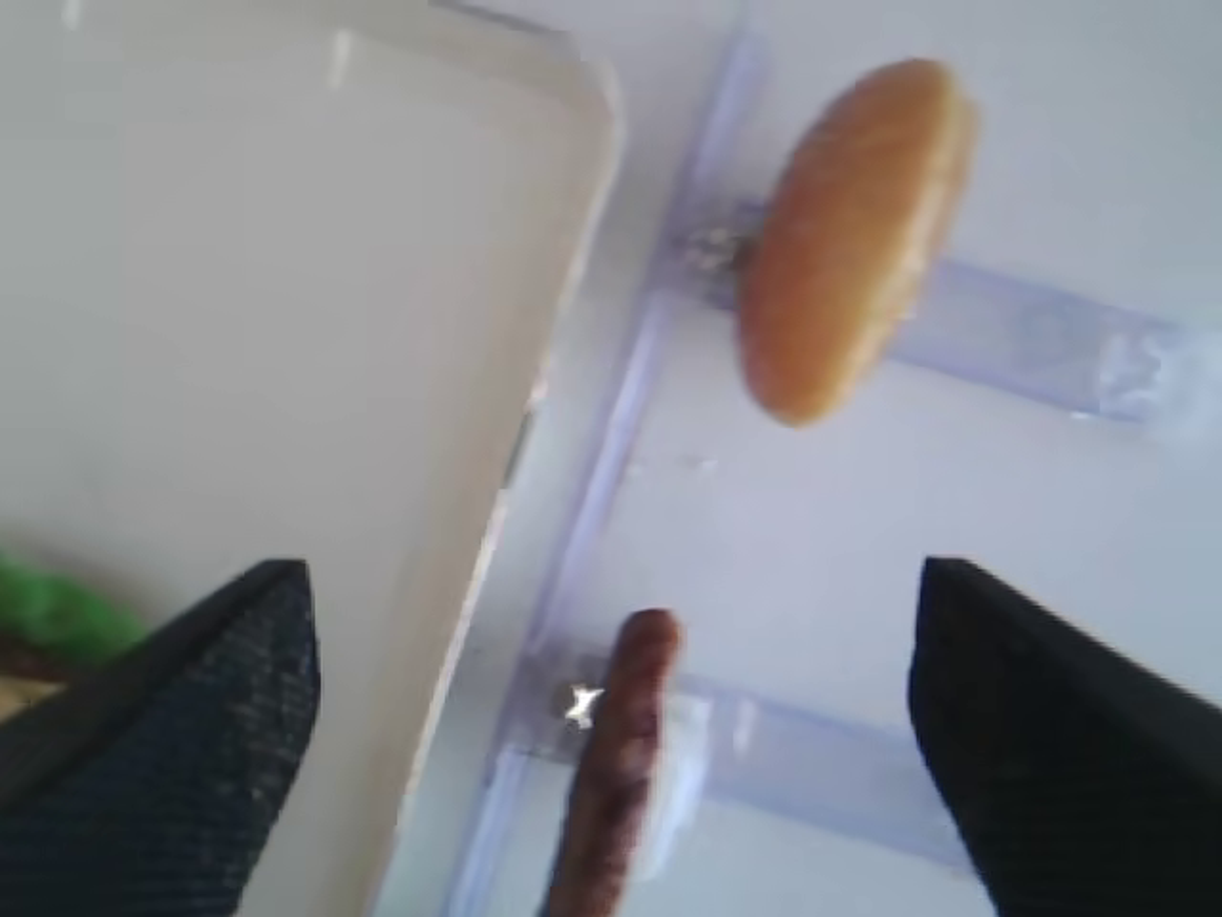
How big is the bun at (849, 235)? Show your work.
Actual size ≈ 8.8 cm
Endpoints: (766, 409), (933, 62)
Size in pixels = √((933 - 766)² + (409 - 62)²) = 385 px
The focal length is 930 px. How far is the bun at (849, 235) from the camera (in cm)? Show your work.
Distance = focal length · actual size / size in pixels = 930 · 8.8 / 385 = 21.3 cm
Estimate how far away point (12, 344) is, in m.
0.291
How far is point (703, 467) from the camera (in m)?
0.296
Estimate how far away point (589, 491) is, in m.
0.297
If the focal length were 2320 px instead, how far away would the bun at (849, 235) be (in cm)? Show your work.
Distance = focal length · actual size / size in pixels = 2320 · 8.8 / 385 = 53.0 cm
